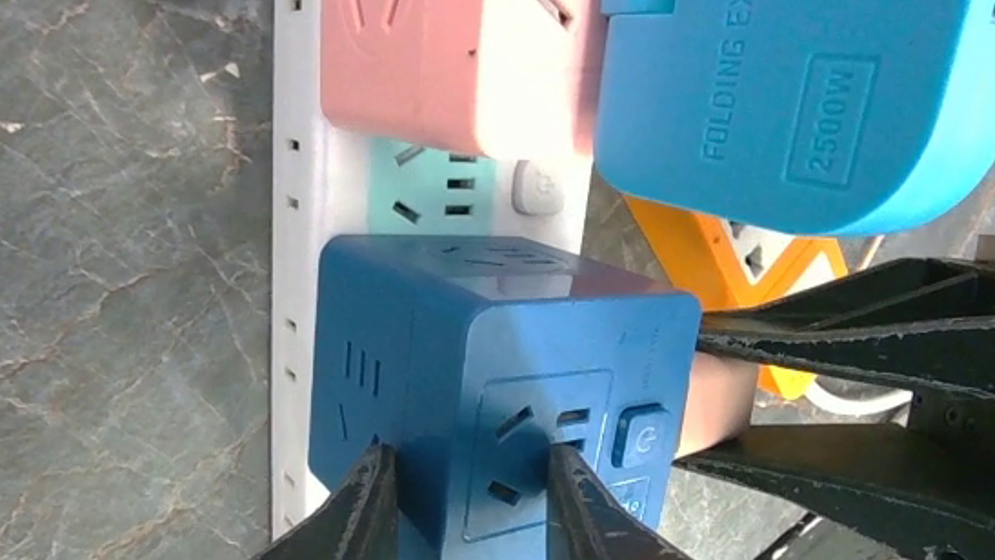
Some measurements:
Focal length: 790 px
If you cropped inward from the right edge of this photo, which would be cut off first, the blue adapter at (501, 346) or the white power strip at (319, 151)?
the blue adapter
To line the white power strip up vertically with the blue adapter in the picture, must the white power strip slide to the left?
no
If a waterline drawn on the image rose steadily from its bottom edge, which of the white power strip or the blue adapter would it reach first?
the blue adapter
